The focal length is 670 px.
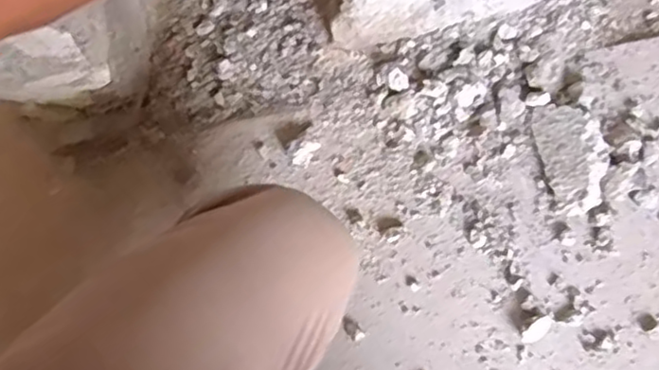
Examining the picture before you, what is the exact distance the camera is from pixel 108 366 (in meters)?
0.392

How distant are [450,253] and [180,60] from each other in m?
0.333

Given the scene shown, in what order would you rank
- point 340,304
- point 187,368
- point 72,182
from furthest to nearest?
point 72,182 → point 340,304 → point 187,368

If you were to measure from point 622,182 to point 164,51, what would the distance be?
1.540 ft

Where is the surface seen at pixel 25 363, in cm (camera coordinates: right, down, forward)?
(-17.7, 10.5, 39.2)

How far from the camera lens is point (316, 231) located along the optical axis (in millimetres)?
461

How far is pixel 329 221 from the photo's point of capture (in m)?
0.472

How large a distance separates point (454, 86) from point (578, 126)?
124 mm

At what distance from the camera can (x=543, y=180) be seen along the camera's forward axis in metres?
0.642

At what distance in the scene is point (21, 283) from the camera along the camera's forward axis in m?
0.667

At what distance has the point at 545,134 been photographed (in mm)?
646

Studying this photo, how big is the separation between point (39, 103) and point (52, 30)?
0.115 meters

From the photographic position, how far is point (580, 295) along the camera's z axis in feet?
2.031

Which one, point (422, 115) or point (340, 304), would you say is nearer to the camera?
point (340, 304)

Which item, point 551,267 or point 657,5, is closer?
point 551,267

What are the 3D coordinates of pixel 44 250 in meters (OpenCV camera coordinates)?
(-0.282, 0.065, 0.673)

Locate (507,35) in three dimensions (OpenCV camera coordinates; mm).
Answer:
(177, -148, 670)

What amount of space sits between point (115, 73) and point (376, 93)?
24.5 centimetres

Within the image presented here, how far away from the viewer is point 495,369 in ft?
1.993

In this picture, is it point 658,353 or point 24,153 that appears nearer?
point 658,353

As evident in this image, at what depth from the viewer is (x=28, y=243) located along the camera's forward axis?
2.211ft

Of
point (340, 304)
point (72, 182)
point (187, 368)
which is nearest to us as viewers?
point (187, 368)

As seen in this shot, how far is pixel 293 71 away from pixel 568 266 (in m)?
0.331
